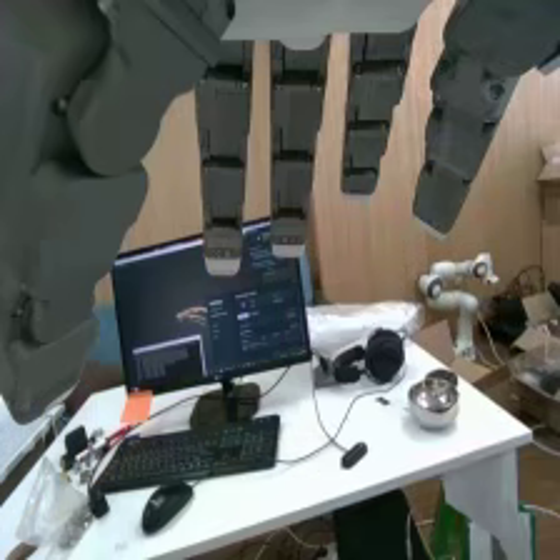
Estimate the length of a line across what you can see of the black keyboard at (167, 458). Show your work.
Actual span ≈ 42.9 cm
Edges: (106, 468), (276, 441)
Span in the image = √((276 − 106)² + (468 − 441)²) = 172 px
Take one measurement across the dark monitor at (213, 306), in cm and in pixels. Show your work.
Actual span ≈ 53.0 cm
Edges: (118, 323), (300, 292)
Span in the image = √((300 − 118)² + (323 − 292)²) = 185 px
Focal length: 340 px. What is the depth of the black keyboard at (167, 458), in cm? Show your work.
Depth = focal length × actual span ÷ span in the image = 340 × 42.9 ÷ 172 = 84.8 cm
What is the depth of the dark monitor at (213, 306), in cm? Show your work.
Depth = focal length × actual span ÷ span in the image = 340 × 53.0 ÷ 185 = 97.4 cm
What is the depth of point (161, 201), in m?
2.59
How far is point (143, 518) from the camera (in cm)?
66.2
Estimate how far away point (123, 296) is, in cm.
98.5
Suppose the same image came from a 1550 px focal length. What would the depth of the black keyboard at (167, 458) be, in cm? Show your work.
Depth = focal length × actual span ÷ span in the image = 1550 × 42.9 ÷ 172 = 386.6 cm
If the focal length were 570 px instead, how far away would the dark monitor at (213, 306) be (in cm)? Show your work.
Depth = focal length × actual span ÷ span in the image = 570 × 53.0 ÷ 185 = 163.3 cm
